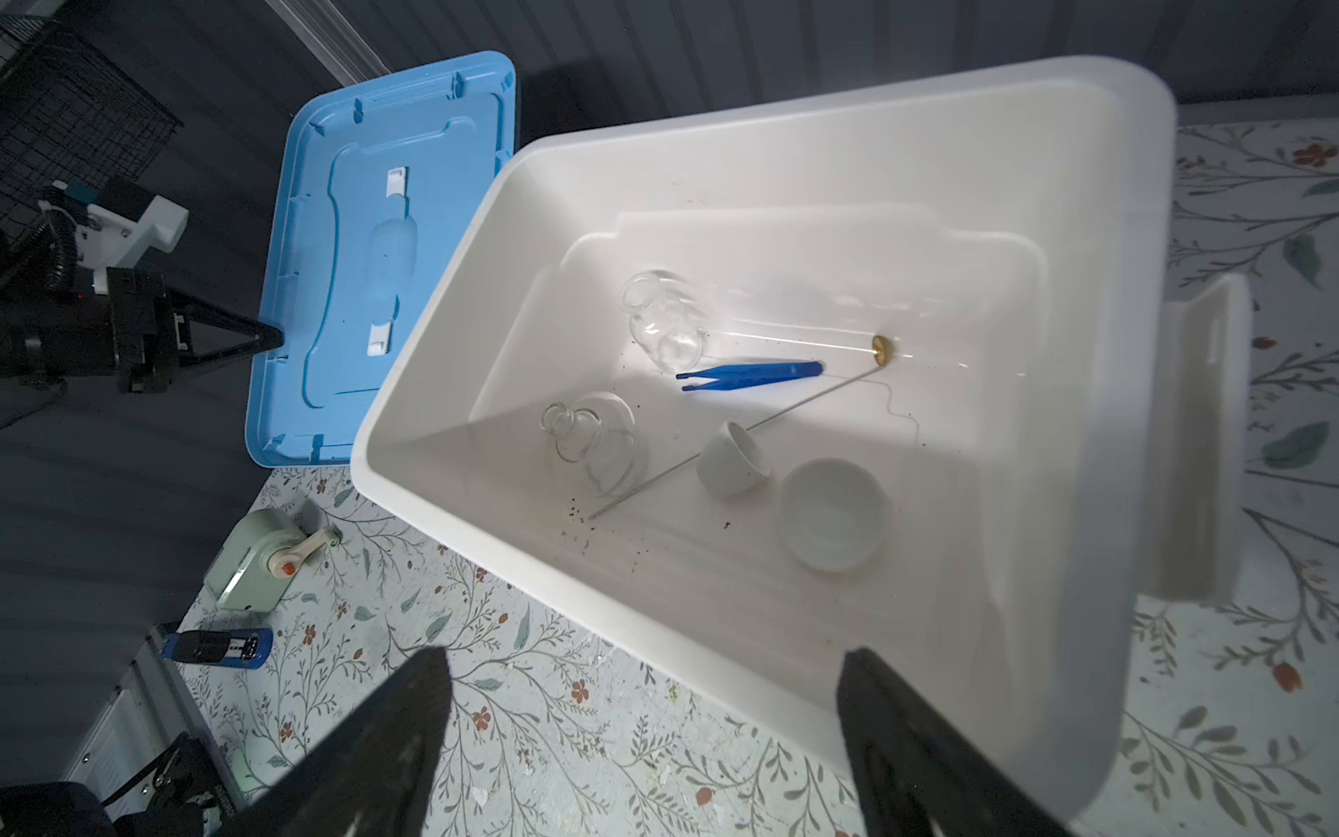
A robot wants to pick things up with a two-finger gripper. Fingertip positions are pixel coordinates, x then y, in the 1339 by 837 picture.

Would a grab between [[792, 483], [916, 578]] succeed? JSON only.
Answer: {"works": false, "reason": "blocked"}

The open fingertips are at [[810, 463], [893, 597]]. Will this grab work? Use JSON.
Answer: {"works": false, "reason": "blocked"}

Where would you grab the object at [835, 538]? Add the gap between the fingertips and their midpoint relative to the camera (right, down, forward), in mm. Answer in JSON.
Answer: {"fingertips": [[768, 508], [900, 499]], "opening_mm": 81, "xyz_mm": [120, 59, 303]}

